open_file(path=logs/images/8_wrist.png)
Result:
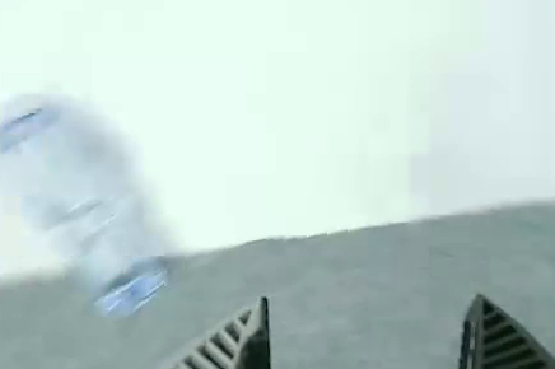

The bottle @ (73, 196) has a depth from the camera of 50.6cm.
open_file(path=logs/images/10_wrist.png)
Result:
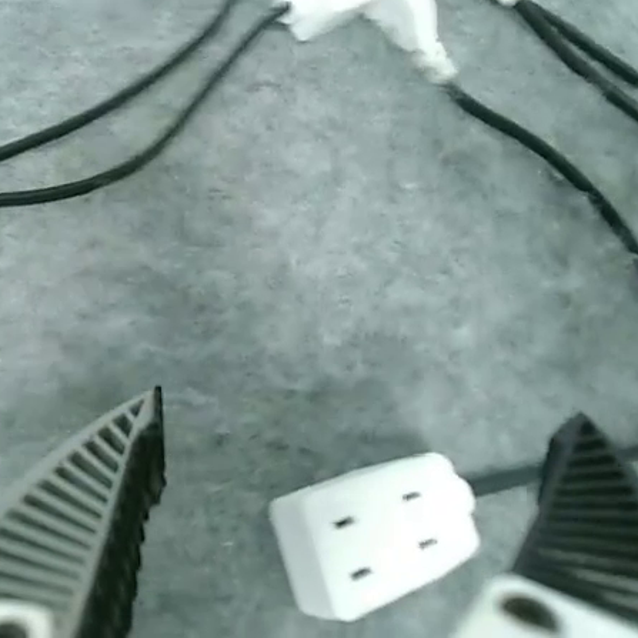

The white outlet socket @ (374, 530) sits 15.8cm from the camera.
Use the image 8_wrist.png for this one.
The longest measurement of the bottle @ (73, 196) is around 21.3cm.
